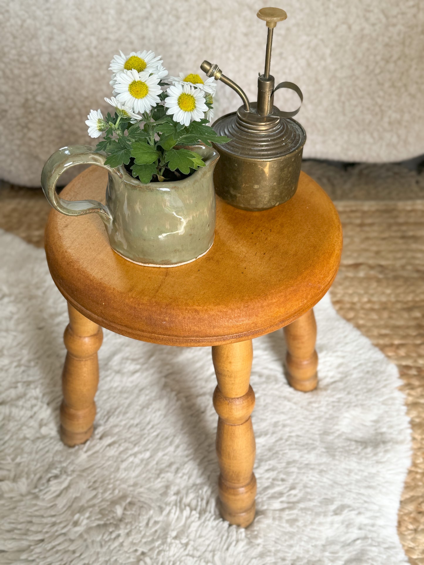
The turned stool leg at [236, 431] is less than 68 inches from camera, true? Yes.
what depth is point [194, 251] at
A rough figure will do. Approx. 29 inches.
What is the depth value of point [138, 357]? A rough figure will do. Approx. 40 inches.
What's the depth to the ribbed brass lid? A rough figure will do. Approx. 30 inches.
